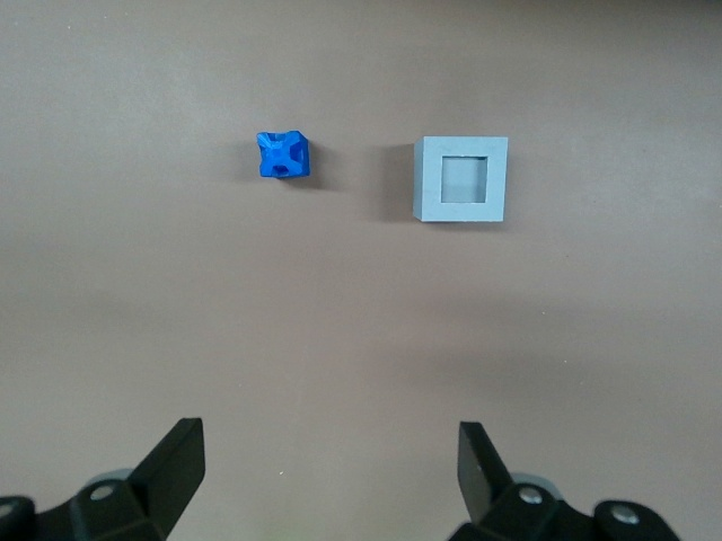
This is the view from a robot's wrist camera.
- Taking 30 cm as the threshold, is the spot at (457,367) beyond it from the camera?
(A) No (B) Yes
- B
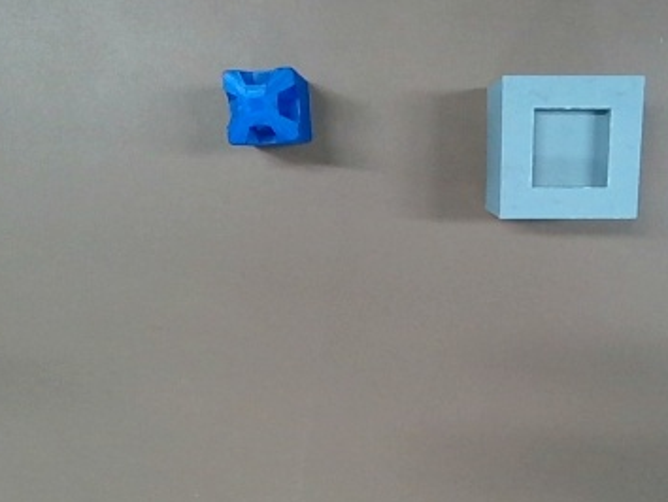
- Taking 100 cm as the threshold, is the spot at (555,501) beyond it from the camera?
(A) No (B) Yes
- A
